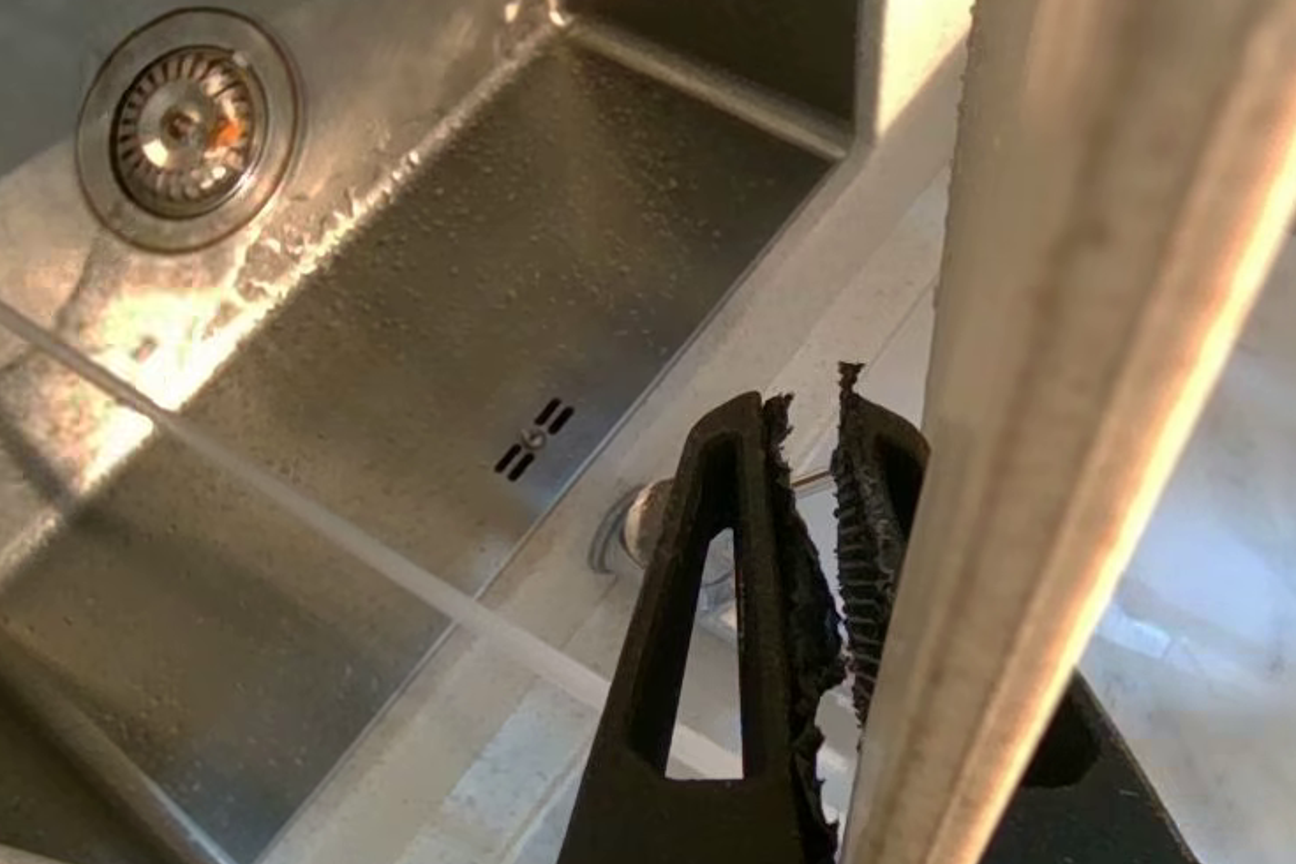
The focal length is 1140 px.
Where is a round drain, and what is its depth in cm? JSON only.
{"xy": [186, 133], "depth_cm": 51.9}
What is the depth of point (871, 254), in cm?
70.1
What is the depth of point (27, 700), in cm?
51.3
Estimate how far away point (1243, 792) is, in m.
0.563
